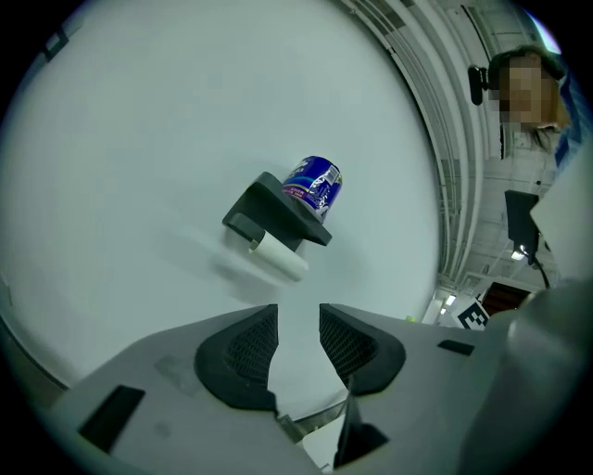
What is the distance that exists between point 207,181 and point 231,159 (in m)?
0.061

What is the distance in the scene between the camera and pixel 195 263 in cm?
22.2

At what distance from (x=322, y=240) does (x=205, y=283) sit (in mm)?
240

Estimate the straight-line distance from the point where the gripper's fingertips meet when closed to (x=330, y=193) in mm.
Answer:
179

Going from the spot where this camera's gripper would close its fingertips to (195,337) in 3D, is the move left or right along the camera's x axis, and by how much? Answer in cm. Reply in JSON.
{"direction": "left", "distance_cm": 5.4}

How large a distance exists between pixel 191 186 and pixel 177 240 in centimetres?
9.8

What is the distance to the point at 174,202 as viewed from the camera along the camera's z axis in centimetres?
19.0

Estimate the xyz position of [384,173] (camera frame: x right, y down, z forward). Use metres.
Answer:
(0.357, -0.263, 0.499)

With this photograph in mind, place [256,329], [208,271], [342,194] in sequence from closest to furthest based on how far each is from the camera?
[256,329] < [208,271] < [342,194]

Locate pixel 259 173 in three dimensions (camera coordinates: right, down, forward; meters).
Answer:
(-0.078, -0.128, 0.259)

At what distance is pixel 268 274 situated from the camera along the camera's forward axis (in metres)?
0.300

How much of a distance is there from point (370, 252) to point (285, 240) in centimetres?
36.2

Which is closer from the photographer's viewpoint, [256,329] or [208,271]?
[256,329]

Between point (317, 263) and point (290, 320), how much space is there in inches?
6.97

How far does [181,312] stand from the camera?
8.31 inches

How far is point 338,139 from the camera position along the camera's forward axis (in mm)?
347

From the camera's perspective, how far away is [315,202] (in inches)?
8.30

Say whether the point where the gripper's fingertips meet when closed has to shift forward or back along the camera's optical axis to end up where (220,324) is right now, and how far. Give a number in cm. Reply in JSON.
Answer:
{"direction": "back", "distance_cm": 5.0}

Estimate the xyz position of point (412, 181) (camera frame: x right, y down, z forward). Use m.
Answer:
(0.710, -0.349, 0.698)

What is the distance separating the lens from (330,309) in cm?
8.5

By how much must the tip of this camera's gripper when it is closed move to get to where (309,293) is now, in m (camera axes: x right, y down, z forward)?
(0.023, 0.104, 0.262)

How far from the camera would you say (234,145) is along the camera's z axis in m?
0.225

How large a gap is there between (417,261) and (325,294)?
106.7cm

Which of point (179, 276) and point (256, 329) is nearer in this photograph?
point (256, 329)

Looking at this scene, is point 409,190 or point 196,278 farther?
point 409,190

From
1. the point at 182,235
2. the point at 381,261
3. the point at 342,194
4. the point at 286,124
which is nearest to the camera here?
the point at 182,235

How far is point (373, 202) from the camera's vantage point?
0.472 m
